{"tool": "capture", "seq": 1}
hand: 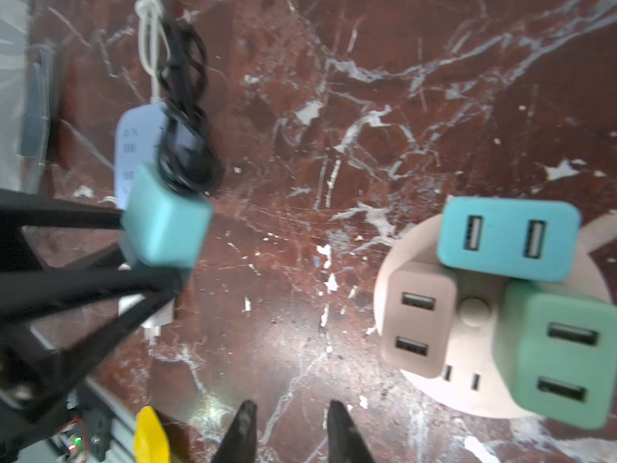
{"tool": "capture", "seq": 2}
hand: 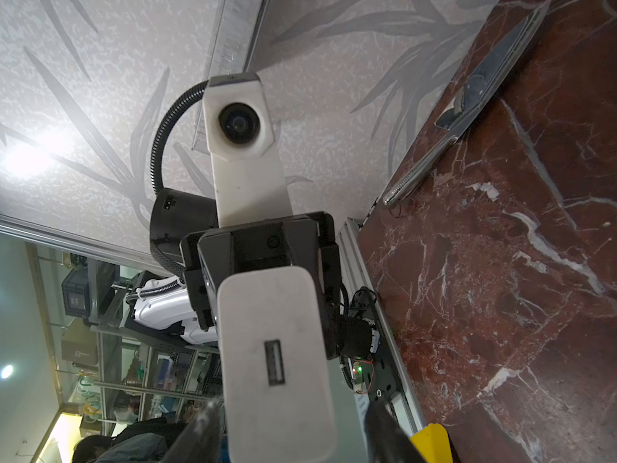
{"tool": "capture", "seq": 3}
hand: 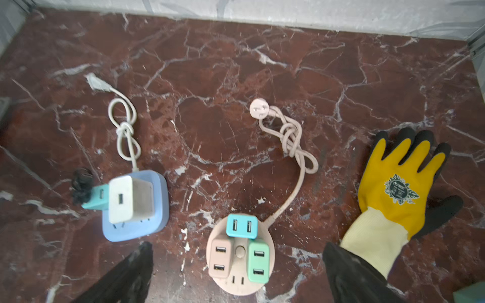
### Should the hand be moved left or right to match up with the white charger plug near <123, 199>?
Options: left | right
left

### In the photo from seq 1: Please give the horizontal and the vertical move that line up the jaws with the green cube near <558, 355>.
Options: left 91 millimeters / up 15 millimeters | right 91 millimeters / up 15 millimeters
right 91 millimeters / up 15 millimeters

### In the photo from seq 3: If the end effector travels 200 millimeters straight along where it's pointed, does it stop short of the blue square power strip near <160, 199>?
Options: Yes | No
No

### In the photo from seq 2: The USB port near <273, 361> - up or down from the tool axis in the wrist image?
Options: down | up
up

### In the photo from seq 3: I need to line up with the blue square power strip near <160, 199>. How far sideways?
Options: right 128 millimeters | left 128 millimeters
left 128 millimeters

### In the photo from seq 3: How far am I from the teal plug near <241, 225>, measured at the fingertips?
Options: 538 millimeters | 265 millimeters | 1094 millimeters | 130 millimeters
130 millimeters

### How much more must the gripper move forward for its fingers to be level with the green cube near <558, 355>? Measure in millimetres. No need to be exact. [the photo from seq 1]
10 millimeters

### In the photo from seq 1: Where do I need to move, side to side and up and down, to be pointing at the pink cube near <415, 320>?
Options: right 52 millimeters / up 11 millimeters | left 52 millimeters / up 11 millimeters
right 52 millimeters / up 11 millimeters

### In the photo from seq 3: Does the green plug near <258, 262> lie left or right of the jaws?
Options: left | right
right

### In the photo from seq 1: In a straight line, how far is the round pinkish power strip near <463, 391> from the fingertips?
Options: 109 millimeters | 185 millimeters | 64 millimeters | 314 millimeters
109 millimeters

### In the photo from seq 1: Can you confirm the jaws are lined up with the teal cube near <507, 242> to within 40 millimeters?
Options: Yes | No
No

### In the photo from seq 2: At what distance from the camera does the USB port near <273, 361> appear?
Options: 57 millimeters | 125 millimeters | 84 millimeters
84 millimeters

